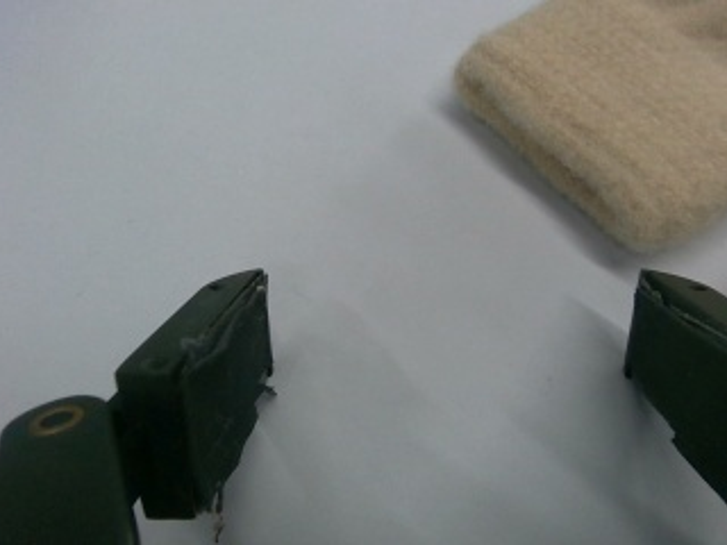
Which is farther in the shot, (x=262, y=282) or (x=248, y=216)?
(x=248, y=216)

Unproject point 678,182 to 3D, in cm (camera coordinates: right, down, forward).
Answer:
(6.9, -2.0, 10.2)

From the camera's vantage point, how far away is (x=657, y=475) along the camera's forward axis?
89 mm

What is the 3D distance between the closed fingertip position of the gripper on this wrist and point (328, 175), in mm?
48

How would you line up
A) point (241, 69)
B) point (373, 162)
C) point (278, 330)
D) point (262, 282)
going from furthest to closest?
point (241, 69) > point (373, 162) > point (278, 330) > point (262, 282)

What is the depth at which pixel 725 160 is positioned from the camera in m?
0.104

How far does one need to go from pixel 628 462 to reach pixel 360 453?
52 millimetres

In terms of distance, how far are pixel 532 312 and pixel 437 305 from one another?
0.021 metres

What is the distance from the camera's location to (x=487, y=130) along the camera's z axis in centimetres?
13.5

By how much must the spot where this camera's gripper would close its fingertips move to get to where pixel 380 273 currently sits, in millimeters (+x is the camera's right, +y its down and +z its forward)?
(-15, -8, 5)

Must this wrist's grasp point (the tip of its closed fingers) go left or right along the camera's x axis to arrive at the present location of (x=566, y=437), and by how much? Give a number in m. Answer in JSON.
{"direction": "right", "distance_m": 0.021}

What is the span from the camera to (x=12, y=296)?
122 mm

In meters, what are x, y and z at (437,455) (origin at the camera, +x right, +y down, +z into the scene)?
(0.015, 0.036, 0.096)

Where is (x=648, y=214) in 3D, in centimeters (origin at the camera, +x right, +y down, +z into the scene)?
(6.2, -1.3, 10.2)

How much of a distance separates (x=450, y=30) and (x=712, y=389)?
13.3 centimetres

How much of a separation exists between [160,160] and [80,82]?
4.5 centimetres

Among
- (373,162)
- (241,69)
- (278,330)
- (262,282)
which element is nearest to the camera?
(262,282)

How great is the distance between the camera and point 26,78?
0.161 m

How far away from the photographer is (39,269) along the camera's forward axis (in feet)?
0.409

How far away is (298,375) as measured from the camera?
0.348 ft

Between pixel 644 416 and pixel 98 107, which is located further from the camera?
pixel 98 107

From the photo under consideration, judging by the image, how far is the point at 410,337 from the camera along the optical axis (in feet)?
0.354

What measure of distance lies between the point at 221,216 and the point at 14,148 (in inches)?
2.62

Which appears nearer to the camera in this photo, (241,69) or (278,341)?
(278,341)

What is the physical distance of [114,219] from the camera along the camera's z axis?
13.0 cm

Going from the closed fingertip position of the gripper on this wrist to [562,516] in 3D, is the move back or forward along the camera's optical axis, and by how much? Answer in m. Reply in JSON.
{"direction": "back", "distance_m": 0.022}

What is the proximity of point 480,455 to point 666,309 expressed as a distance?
44 mm
